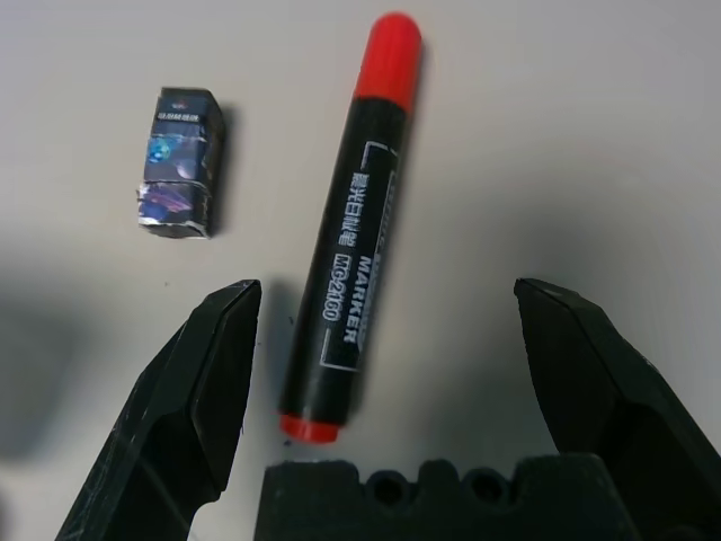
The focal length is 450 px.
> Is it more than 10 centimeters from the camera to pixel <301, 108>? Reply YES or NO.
YES
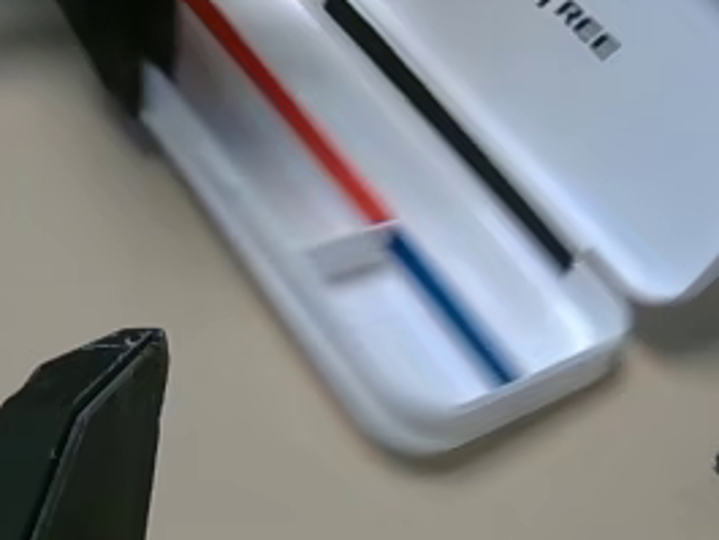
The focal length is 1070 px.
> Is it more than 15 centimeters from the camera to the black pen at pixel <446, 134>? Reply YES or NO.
YES
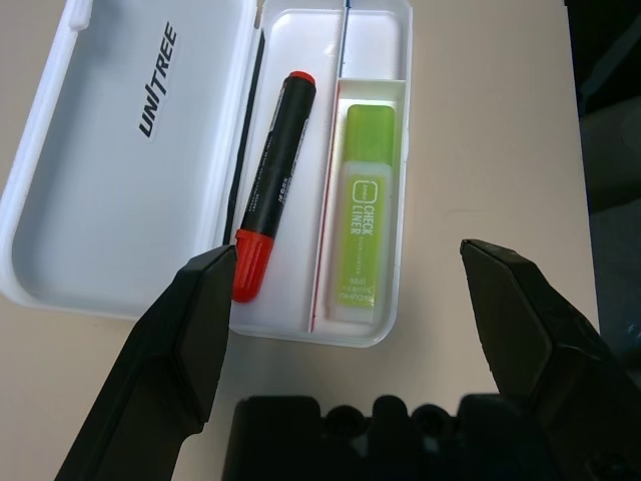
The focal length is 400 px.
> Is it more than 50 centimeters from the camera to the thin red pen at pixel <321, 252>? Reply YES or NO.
NO
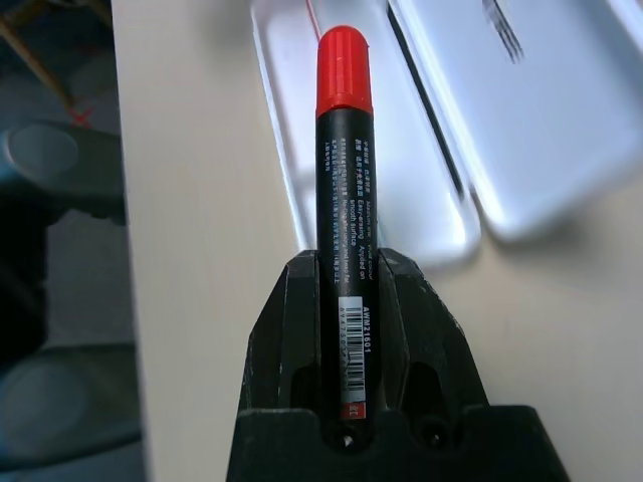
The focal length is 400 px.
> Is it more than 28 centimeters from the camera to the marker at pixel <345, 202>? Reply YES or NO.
NO
